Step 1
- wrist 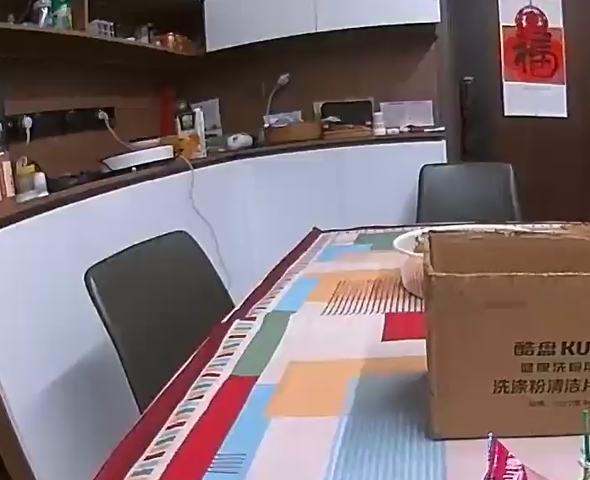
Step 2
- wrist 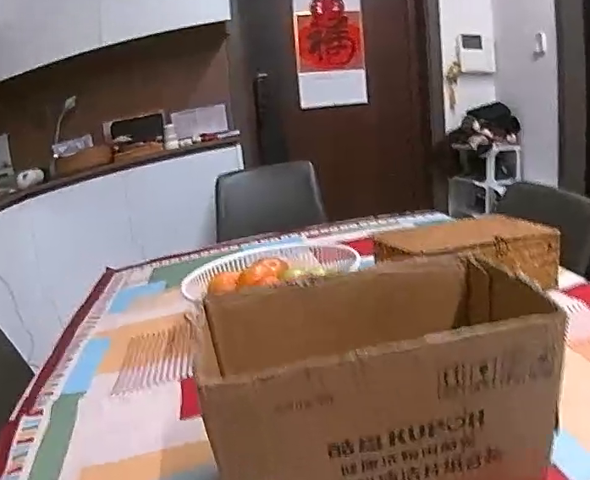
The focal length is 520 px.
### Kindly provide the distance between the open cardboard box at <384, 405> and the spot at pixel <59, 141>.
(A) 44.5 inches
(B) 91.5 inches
(B)

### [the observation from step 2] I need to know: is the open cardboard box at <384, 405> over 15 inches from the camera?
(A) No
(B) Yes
(A)

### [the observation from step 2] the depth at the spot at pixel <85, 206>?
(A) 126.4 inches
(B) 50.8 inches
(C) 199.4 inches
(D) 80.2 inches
(D)

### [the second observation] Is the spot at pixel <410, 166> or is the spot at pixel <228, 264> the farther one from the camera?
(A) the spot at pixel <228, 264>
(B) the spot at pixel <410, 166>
(B)

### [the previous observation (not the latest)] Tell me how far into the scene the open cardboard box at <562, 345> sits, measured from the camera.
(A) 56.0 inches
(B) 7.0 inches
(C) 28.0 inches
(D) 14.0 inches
(D)

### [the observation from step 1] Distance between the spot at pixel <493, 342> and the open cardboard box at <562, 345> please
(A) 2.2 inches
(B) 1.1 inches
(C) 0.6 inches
(A)

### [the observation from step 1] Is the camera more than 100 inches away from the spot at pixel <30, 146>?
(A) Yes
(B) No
(B)

